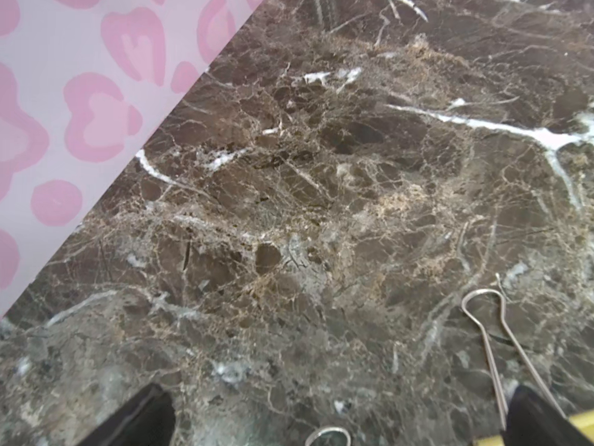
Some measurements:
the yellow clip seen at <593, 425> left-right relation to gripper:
right
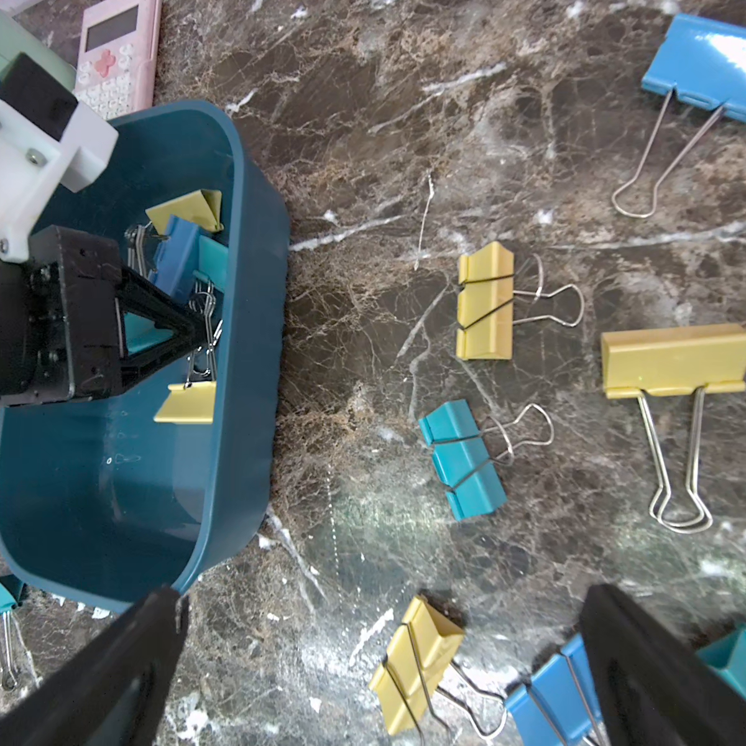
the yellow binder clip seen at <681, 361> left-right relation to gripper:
right
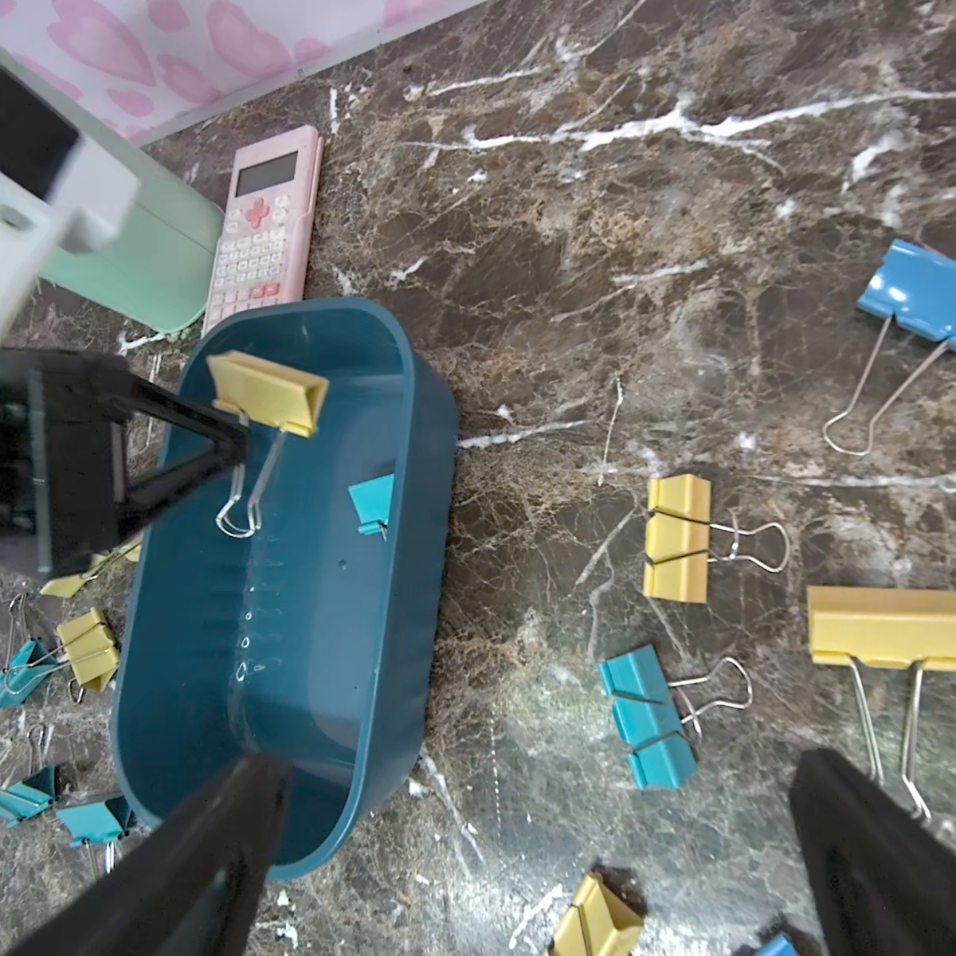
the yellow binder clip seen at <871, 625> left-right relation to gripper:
right
